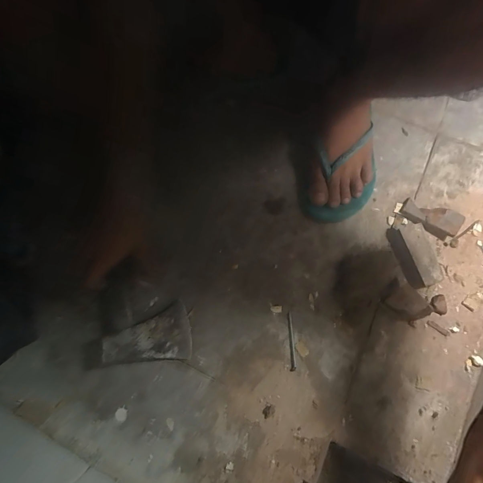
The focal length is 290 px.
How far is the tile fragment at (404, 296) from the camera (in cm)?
40.5
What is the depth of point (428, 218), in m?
0.43
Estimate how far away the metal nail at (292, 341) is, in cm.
39.6
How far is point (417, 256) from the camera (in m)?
0.41
